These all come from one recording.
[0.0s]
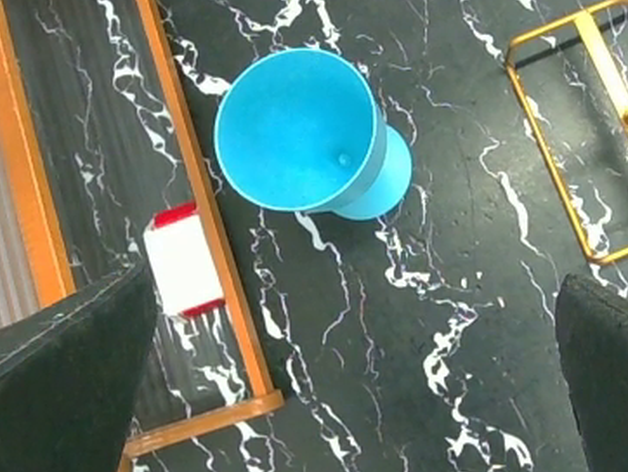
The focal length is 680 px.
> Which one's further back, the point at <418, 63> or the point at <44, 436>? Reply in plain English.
the point at <418, 63>
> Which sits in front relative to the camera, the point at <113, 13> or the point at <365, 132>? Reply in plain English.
That would be the point at <365, 132>.
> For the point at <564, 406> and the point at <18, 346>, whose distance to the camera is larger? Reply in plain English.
The point at <564, 406> is deeper.
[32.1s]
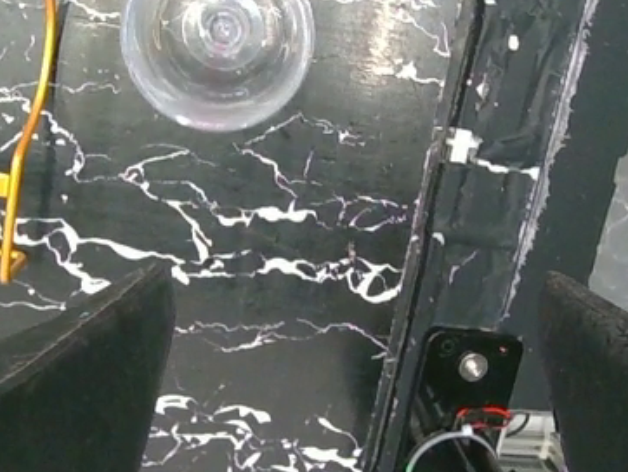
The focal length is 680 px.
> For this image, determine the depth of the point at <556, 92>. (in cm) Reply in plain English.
Its depth is about 41.1 centimeters.
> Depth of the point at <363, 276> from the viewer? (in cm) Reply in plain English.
43.3 centimeters or so.
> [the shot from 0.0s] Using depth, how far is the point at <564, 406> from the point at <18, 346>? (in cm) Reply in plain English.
I'd say 42.6 centimeters.
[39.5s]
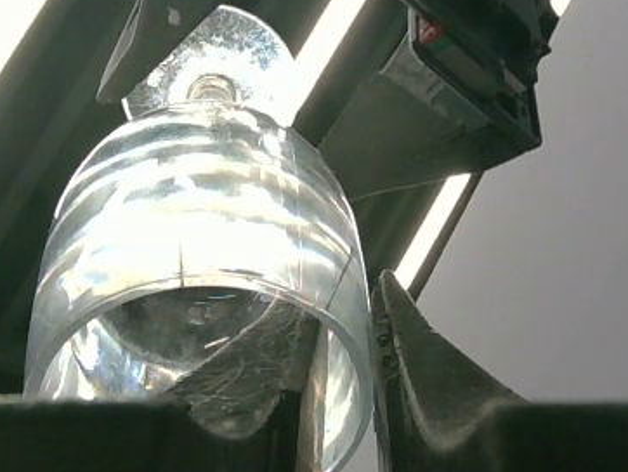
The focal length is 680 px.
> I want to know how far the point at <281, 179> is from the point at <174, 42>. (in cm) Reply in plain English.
approx 6.2 centimeters
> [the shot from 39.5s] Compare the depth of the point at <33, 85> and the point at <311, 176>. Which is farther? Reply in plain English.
The point at <33, 85> is further.
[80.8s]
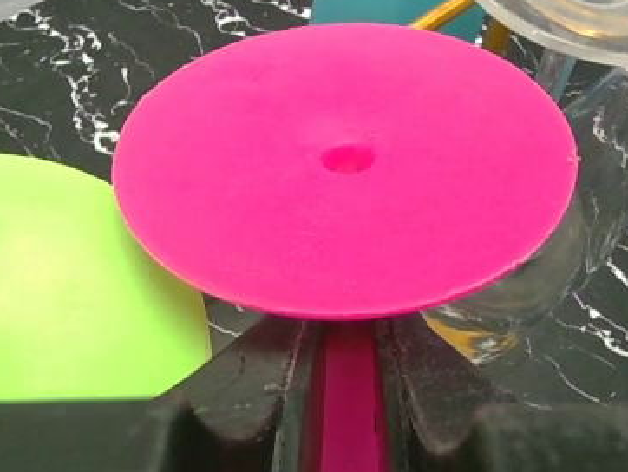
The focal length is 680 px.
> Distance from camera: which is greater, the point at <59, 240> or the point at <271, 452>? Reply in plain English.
The point at <59, 240> is the farther one.
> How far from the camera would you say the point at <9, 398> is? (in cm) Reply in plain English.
That's 9.5 centimeters.
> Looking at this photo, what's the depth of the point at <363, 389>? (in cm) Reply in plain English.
10.9 centimeters.
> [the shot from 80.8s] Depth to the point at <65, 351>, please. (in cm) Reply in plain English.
Somewhere near 9.7 centimeters.
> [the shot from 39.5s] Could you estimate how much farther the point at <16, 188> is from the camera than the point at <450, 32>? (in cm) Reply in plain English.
143.8 centimeters farther.
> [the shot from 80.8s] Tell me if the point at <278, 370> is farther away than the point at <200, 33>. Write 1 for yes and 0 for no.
0
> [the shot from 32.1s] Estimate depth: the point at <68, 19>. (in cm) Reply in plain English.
The point at <68, 19> sits about 36.7 centimeters away.
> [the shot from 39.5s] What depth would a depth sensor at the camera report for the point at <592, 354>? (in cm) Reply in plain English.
Maybe 67.5 centimeters.
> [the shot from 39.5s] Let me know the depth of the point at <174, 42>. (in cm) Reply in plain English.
The depth is 17.3 centimeters.
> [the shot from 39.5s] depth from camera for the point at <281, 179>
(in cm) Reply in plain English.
Looks like 13.3 centimeters.
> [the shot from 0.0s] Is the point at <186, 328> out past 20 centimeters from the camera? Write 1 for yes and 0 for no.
1
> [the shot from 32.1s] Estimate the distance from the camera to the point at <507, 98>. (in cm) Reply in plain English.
41.0 centimeters.
